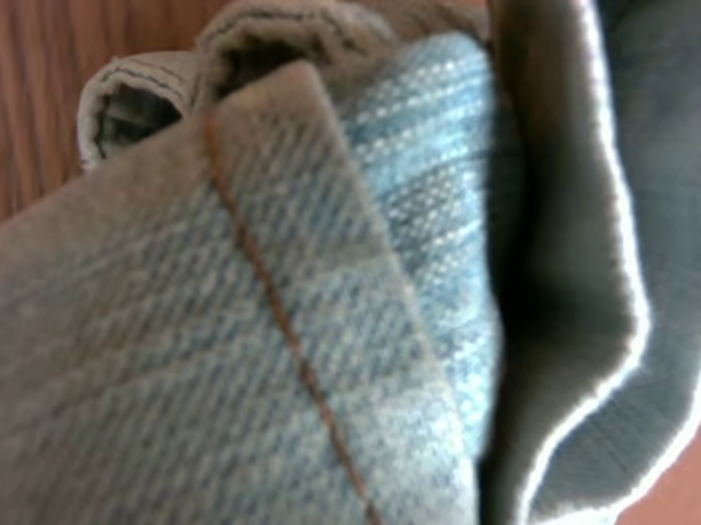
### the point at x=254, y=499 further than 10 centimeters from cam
No

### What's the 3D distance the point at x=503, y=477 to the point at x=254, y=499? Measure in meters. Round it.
Around 0.03 meters

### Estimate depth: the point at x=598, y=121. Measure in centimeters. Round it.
Around 6 centimeters

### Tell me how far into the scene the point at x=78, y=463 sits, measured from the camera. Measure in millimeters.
Around 54 millimeters

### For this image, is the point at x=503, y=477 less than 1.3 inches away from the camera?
No

